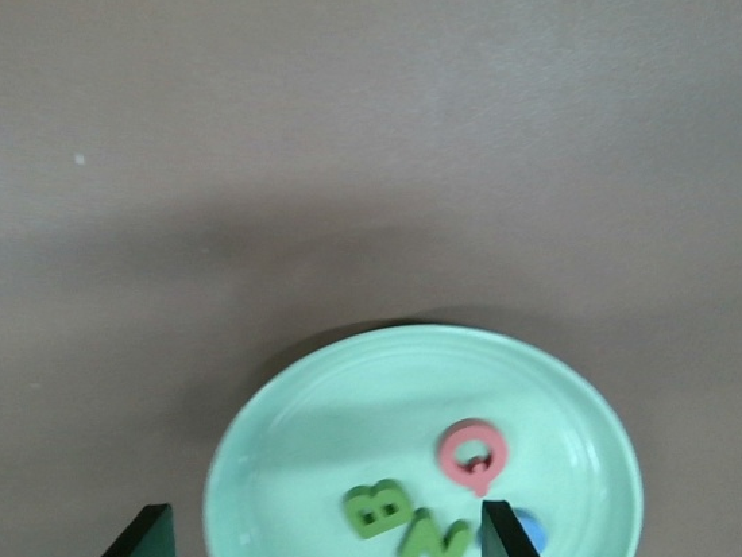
Tell me the sideways distance I'd have to cover to line up with the round pale green plate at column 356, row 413. Measure in inches. Return JSON. Positive means right. -> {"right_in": 0.4}
Forward gap along the gripper's axis between gripper tips and the round pale green plate (inches)? Return JSON. -> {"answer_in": 3.3}
The round pale green plate: how far above or below the gripper axis, as the wrist camera sees it (inches)? Return JSON. Count down as positive. -> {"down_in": -0.3}
